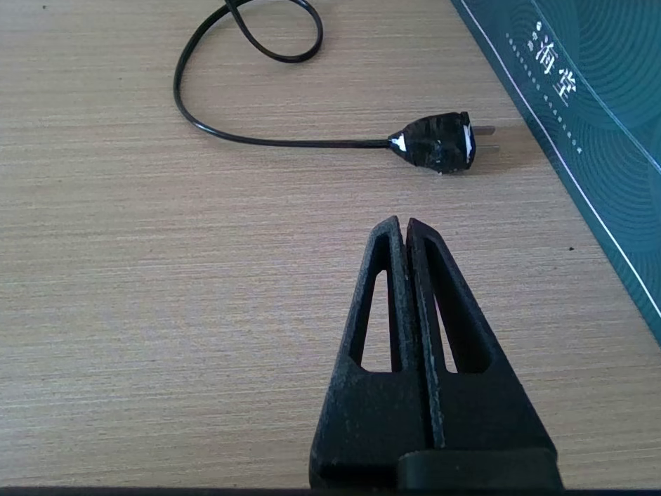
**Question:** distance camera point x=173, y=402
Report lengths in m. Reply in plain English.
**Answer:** The camera is separated from point x=173, y=402 by 0.197 m.

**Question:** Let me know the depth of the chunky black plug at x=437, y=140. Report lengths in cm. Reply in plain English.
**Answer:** The estimated depth of the chunky black plug at x=437, y=140 from the camera is 22.4 cm.

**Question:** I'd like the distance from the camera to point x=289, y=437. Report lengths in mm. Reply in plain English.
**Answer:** Point x=289, y=437 is at a depth of 188 mm.

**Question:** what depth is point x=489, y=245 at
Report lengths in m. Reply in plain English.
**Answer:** From the lens, point x=489, y=245 is about 0.224 m away.

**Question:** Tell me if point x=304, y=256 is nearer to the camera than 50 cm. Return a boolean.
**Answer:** true

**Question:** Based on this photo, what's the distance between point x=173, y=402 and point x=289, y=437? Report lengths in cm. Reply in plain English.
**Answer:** Straight-line distance, point x=173, y=402 to point x=289, y=437: 5.1 cm.

